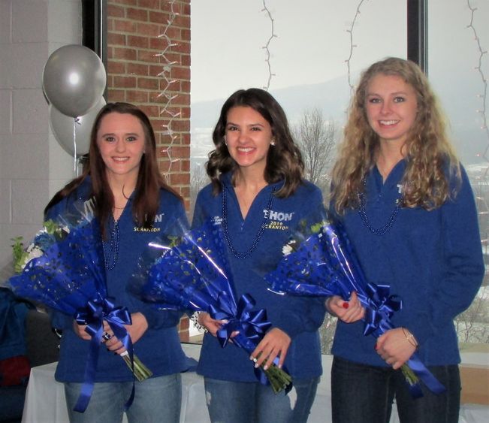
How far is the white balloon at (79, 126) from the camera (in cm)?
353.9
